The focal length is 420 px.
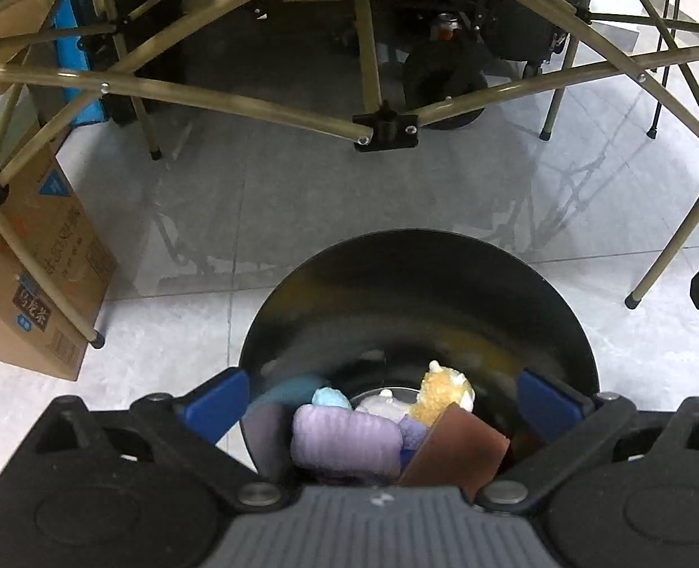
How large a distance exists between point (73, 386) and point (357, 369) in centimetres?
43.0

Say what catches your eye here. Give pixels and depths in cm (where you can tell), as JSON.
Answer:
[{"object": "brown card", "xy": [458, 449], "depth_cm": 34.5}, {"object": "black bin", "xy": [421, 280], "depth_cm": 33.0}, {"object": "lilac fluffy roll", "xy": [344, 440]}, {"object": "yellow scrap", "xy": [441, 390], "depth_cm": 40.3}]

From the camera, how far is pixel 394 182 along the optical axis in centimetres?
71.9

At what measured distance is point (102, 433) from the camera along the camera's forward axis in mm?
76

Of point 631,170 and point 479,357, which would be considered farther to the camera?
point 631,170

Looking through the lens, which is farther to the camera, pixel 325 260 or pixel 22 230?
pixel 22 230

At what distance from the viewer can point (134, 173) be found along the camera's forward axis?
0.763 meters

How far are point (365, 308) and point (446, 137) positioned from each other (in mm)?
568

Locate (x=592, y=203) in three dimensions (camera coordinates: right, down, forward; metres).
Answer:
(0.457, -0.151, 0.689)

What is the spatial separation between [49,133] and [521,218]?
67.5 cm

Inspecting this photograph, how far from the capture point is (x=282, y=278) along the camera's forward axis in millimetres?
612

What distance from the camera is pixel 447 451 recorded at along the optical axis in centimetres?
34.4

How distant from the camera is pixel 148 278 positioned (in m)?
0.617

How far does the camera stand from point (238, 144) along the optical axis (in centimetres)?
79.2

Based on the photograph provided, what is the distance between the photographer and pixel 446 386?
15.86 inches

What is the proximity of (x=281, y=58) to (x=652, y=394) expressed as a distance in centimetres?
111.4

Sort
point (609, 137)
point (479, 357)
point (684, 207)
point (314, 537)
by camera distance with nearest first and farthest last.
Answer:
point (314, 537)
point (479, 357)
point (684, 207)
point (609, 137)

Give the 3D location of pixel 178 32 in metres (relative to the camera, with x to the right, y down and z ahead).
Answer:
(-0.117, -0.163, 0.225)
